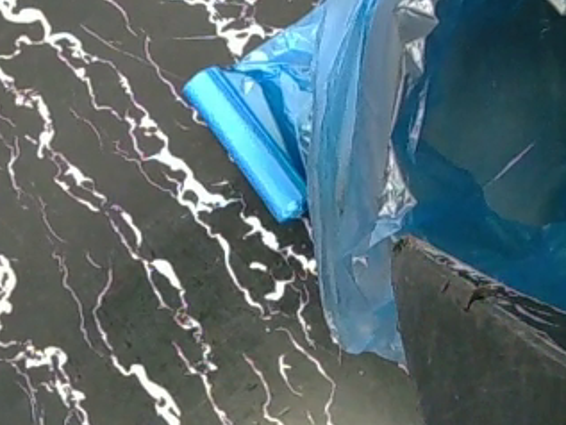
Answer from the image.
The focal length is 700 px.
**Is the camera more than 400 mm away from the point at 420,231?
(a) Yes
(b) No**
b

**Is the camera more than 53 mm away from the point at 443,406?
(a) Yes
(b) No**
a

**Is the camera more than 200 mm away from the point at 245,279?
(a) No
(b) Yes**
b

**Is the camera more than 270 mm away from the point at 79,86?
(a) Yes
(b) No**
a

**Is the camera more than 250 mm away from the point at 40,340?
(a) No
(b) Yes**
b

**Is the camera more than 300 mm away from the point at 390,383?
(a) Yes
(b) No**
a

